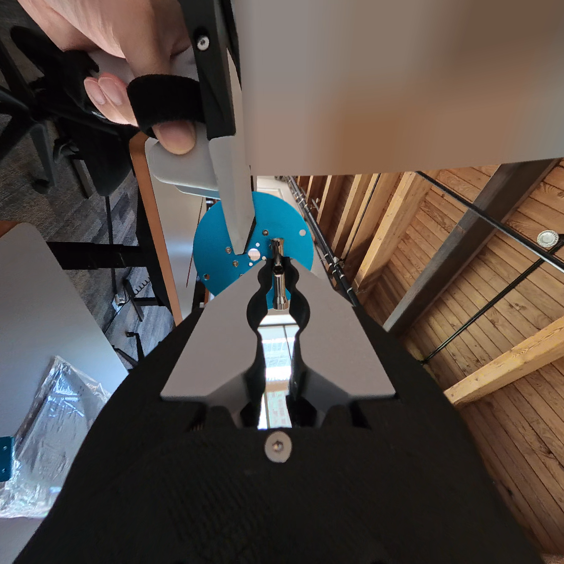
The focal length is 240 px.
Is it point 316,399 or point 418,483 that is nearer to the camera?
point 418,483

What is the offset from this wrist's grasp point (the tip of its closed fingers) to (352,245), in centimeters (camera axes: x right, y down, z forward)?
(132.8, -67.1, 427.1)

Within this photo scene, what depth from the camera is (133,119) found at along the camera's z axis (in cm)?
15.0

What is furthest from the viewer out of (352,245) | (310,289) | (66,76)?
(352,245)

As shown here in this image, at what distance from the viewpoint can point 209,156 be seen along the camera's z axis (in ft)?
0.44

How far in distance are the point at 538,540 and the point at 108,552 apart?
3.66 metres

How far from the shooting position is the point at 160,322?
3222 millimetres

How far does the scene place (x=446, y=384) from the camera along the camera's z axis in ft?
9.39

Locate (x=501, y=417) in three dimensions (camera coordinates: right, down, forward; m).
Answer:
(2.104, 1.298, 2.270)

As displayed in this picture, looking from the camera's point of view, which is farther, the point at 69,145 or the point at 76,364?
the point at 69,145

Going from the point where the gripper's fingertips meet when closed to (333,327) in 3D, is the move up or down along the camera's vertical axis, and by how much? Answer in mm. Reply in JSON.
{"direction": "down", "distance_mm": 30}

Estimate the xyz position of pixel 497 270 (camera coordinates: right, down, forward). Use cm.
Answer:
(207.8, -11.2, 227.9)

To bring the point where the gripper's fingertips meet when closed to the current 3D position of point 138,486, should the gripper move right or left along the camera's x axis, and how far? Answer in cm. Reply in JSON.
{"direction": "left", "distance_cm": 2.5}

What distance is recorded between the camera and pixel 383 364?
7.2cm

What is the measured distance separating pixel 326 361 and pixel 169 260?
770mm

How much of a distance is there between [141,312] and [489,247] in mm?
3583

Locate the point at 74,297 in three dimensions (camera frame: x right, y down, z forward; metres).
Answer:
(-0.324, 0.025, 0.370)

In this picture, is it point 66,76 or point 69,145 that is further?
point 69,145

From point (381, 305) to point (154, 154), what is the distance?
4.35m

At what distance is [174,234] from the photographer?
0.82 meters

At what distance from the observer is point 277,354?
4323mm

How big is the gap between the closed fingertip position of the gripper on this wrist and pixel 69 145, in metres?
1.33

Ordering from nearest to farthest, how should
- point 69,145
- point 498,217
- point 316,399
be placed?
1. point 316,399
2. point 69,145
3. point 498,217

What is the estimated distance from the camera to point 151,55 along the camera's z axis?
0.385ft

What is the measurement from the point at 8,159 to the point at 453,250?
318.6cm

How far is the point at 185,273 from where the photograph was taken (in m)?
1.01

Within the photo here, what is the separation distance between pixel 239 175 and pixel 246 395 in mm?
111
